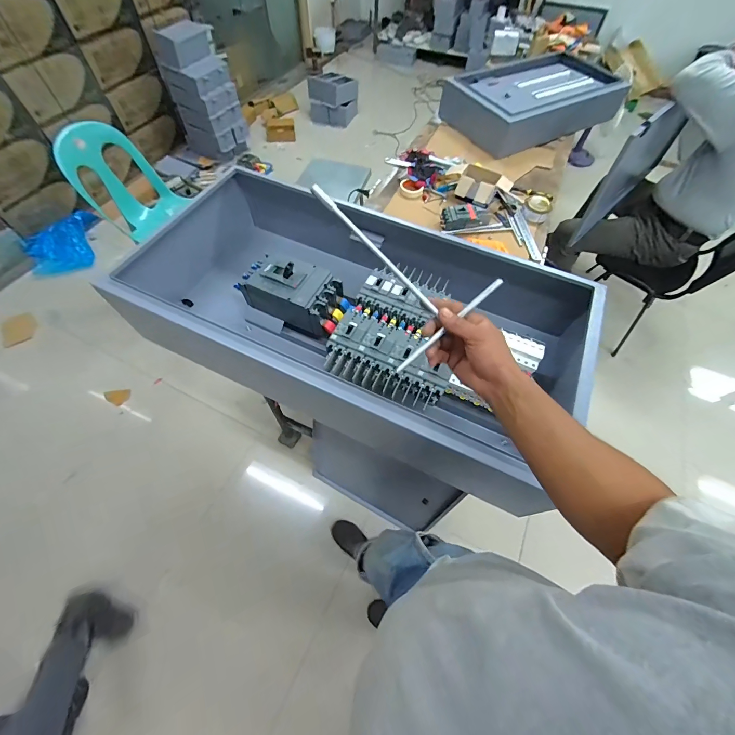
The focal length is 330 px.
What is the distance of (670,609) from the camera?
0.187 metres

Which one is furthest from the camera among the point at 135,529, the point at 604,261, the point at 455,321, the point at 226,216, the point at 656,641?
the point at 135,529

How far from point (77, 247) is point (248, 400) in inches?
64.18

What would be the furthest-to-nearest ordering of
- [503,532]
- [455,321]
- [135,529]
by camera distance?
[135,529] → [503,532] → [455,321]

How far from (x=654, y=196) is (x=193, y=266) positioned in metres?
1.900

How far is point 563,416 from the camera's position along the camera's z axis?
388mm

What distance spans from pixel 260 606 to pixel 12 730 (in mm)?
1257

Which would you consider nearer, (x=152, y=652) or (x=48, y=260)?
(x=152, y=652)

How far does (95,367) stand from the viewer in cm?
183.6

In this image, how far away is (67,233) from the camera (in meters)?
2.041

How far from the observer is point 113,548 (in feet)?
5.810

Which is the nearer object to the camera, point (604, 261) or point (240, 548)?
point (604, 261)

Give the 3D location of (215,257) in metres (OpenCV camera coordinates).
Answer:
(-0.515, -0.375, 1.117)

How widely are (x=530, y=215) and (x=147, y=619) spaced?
2.691 metres

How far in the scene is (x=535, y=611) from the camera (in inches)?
9.52

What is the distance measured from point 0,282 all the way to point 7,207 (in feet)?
1.437

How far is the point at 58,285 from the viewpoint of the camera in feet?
5.621

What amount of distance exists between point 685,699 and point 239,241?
4.377 ft

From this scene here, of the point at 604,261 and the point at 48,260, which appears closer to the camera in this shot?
the point at 604,261

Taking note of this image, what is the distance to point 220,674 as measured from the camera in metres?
1.787

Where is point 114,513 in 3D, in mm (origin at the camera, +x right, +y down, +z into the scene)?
(-1401, 811, 1820)

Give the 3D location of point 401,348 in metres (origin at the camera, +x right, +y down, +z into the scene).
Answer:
(0.080, -0.046, 0.780)

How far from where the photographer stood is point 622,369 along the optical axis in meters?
1.688
